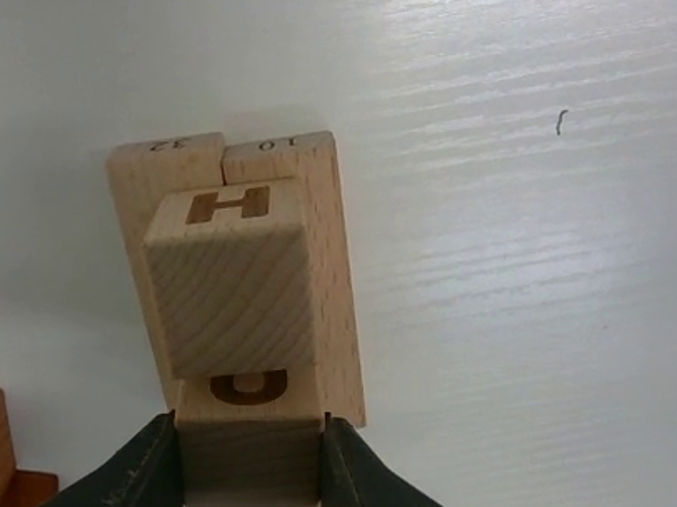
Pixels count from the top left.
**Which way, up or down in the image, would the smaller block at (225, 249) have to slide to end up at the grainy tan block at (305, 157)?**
Up.

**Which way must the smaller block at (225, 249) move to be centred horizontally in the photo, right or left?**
Right.

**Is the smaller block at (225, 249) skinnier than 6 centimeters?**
Yes.

